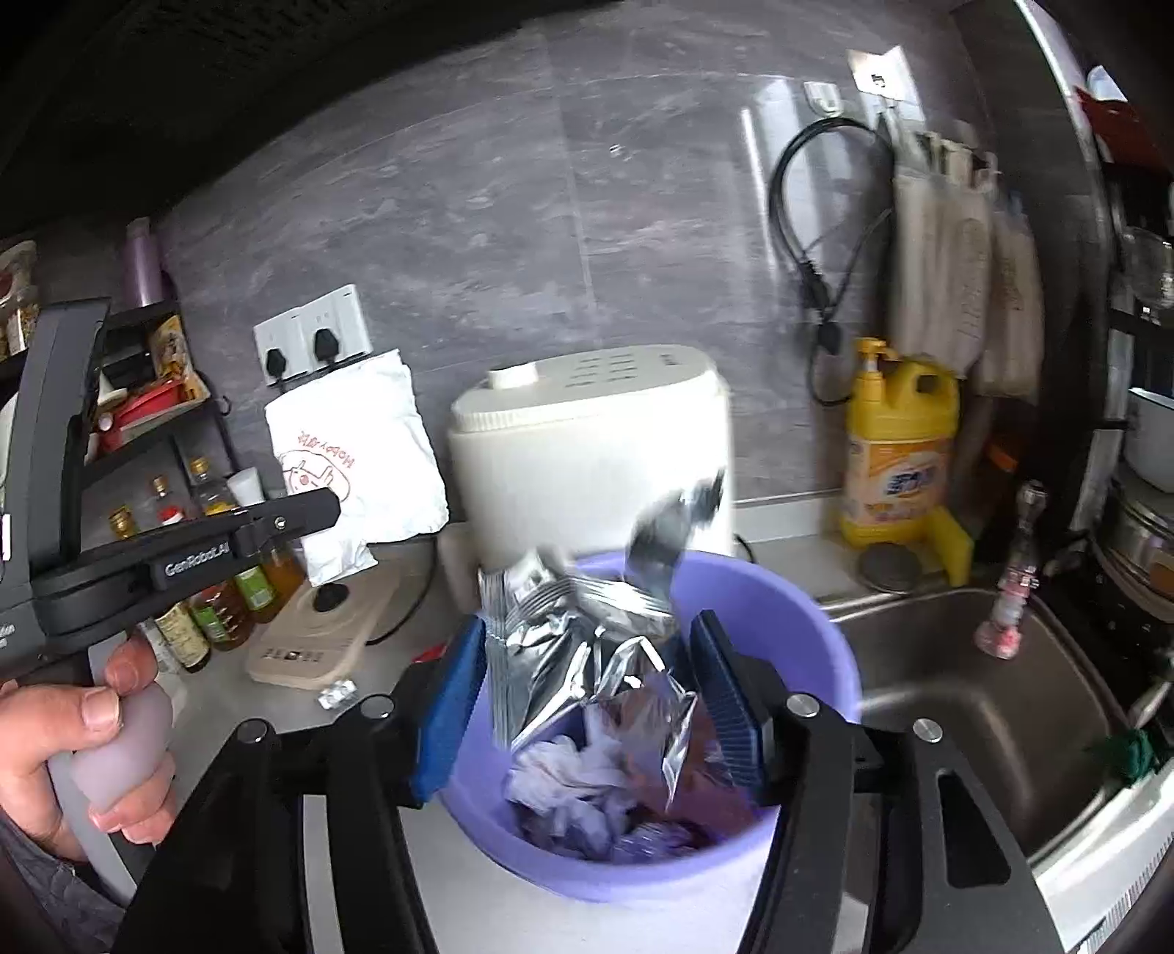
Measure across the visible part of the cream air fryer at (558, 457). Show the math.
Real size ≈ 18.2 cm
Edges: (453, 464), (730, 446)
Size in the image = √((730 - 453)² + (464 - 446)²) = 278 px
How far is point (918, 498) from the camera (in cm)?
41.5
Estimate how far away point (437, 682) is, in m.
0.091
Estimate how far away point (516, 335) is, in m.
0.452
